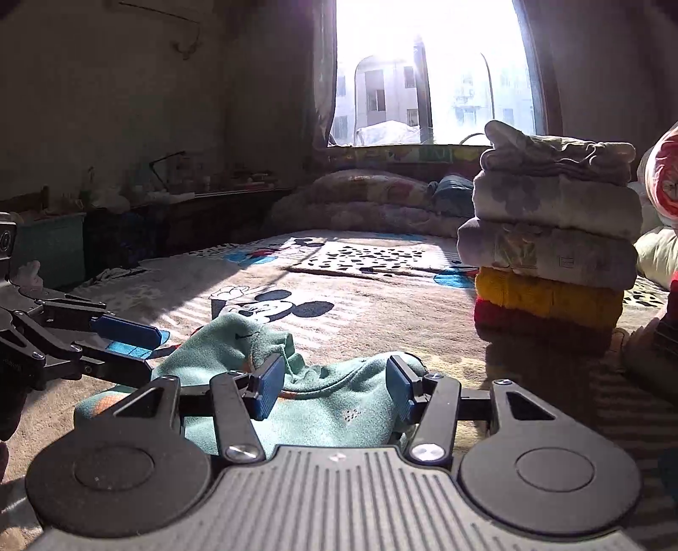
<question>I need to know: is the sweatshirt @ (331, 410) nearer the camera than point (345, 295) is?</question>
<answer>yes</answer>
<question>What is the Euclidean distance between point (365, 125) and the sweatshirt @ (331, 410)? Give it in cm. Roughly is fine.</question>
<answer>about 184 cm</answer>
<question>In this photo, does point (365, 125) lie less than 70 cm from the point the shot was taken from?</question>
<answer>no</answer>
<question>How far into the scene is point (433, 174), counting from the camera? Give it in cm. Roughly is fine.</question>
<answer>about 150 cm</answer>
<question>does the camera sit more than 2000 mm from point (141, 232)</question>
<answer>no</answer>
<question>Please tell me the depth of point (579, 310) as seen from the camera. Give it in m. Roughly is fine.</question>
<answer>about 0.27 m</answer>
